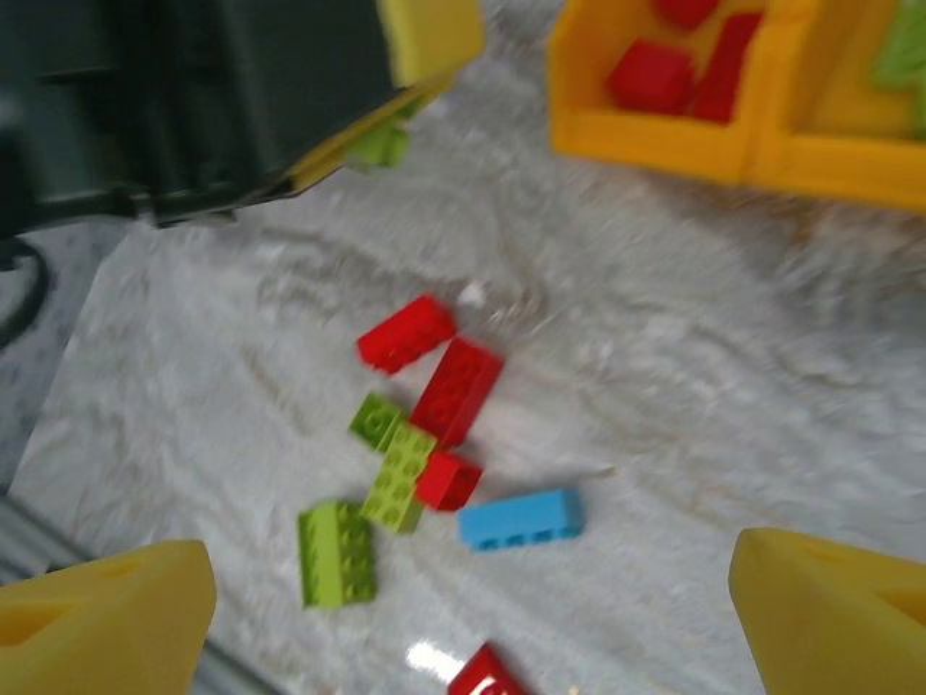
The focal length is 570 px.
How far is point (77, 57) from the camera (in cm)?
9.8
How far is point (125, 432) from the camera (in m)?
0.548
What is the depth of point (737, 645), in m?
0.264
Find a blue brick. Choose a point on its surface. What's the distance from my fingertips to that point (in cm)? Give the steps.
Where the fingertips would meet: pixel (471, 562), depth ≈ 9.3 cm
Blue brick: pixel (544, 517), depth ≈ 29.3 cm
Ahead = object depth − fingertip depth = 29.3 − 9.3 = 20.0 cm
Right of the fingertips ≈ 4.0 cm
Down from the fingertips ≈ 5.3 cm
Total distance = √(ahead² + right² + down²) = √(20.0² + 4.0² + 5.3²) = 21.1 cm
